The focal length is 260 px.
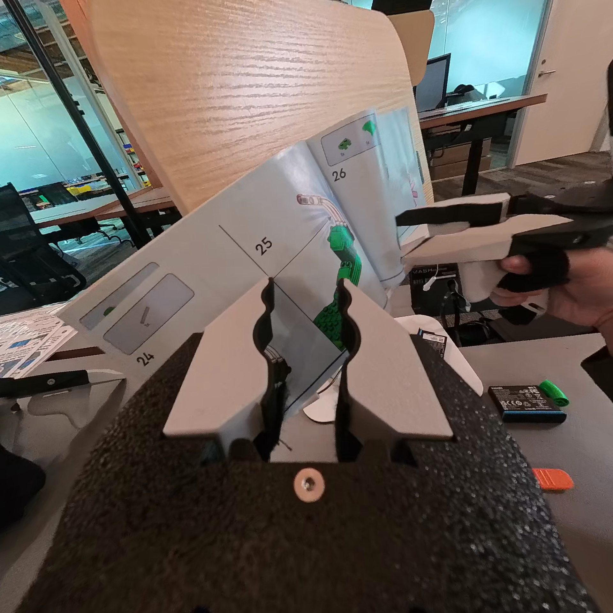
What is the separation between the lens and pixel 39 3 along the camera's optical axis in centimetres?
250.8

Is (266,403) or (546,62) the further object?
(546,62)

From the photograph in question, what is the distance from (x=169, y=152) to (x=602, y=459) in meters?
0.424

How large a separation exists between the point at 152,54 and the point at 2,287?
14.597ft

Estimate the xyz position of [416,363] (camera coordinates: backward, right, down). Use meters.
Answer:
(-0.082, 0.035, 0.018)

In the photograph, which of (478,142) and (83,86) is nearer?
(478,142)

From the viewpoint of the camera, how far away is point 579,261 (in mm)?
171

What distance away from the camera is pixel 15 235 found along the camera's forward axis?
142.1 centimetres

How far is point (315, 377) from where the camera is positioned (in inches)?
7.03

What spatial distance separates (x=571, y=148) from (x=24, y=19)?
500.9cm

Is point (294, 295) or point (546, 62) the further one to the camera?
point (546, 62)

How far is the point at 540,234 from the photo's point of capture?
155mm

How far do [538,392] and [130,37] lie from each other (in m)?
0.441

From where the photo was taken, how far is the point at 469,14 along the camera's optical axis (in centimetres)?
259.1

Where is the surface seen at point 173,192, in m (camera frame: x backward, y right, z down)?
(-0.133, -0.069, -0.059)

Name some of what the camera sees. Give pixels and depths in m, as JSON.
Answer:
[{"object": "instruction booklet", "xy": [232, 265], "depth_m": 0.143}, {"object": "black battery pack", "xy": [527, 403], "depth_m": 0.280}]

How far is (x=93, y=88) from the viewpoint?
122.66 inches

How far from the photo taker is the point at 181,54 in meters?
0.133
